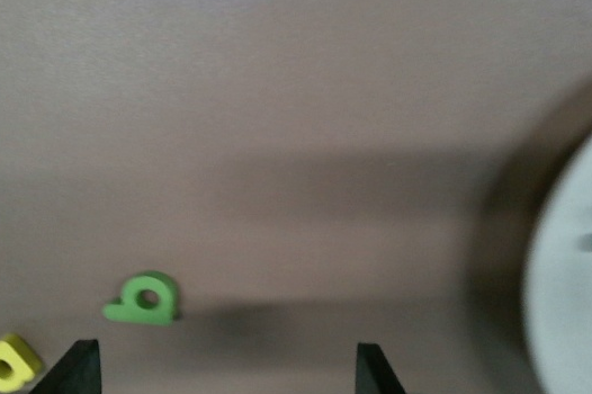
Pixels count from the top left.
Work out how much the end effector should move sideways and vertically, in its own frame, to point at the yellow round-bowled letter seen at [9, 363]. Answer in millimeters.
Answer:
111 millimeters to the left / 28 millimeters down
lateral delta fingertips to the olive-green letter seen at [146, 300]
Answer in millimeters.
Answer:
43 millimeters to the left
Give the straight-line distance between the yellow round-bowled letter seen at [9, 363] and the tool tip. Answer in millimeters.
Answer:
123 millimeters
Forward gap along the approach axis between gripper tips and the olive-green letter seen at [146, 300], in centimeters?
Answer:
4 centimeters
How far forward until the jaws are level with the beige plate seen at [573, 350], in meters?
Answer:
0.02 meters
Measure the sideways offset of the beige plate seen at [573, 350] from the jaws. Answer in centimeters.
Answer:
15 centimeters to the right
